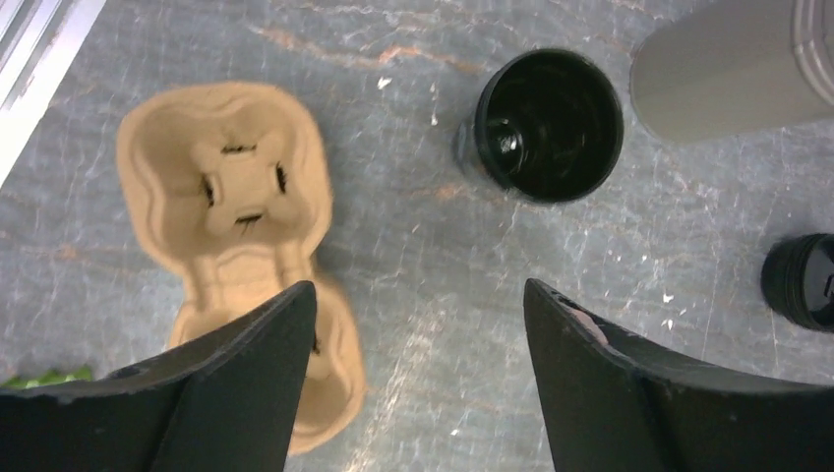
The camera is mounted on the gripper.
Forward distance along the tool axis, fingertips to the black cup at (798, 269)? about 13.2 cm
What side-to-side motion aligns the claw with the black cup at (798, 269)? 33.6 cm right
